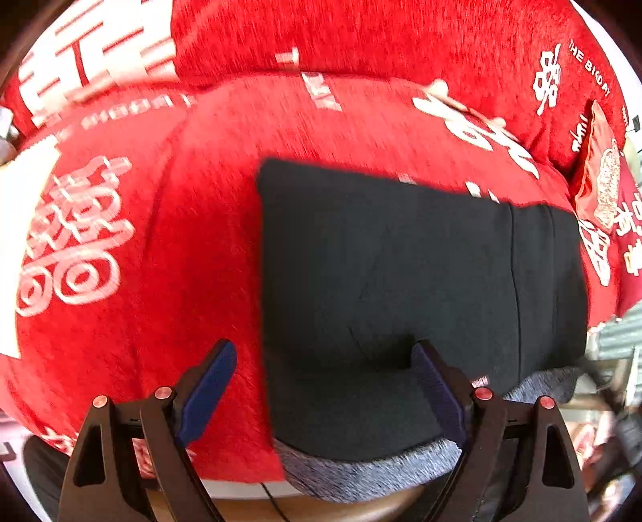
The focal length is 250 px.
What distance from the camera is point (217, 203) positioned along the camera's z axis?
0.199m

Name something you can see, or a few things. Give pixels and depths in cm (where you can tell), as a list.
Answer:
- red patterned cushion (602, 181)
- red blanket (161, 261): 18.2 cm

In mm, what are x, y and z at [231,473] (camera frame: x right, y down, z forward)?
(-78, 170, 148)

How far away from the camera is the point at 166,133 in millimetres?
237

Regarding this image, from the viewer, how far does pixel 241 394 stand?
0.158 m

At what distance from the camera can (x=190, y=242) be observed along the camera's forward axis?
0.617 ft

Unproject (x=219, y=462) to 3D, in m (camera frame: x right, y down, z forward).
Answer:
(-0.085, 0.156, 0.147)

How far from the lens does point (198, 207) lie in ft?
0.652

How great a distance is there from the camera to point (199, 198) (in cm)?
20.2

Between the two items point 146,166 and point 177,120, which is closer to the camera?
point 146,166

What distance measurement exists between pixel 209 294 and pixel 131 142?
240mm

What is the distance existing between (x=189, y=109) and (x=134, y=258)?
24.9 centimetres

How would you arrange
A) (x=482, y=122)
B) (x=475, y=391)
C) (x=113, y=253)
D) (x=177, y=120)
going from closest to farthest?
(x=475, y=391) < (x=113, y=253) < (x=177, y=120) < (x=482, y=122)

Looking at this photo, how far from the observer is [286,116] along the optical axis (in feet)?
0.817

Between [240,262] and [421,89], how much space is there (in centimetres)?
42.7

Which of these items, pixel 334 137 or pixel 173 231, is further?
pixel 334 137

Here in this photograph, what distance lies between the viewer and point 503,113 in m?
0.342

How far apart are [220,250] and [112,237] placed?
12.2 cm
